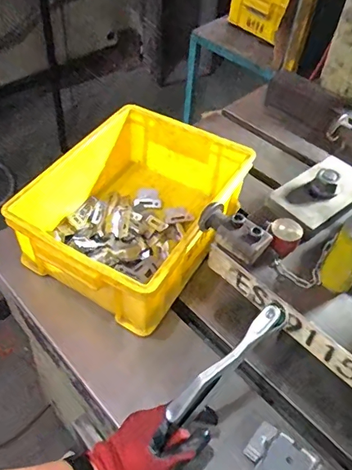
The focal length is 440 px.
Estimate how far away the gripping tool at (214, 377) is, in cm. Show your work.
Opposite edges: (280, 306), (150, 444)
Actual size across the line of sight ≈ 20.7 cm
Apparent size = √((280 - 150)² + (444 - 306)²) = 190 px
Distance from the camera = focal length · actual size / apparent size = 440 · 20.7 / 190 = 47.9 cm
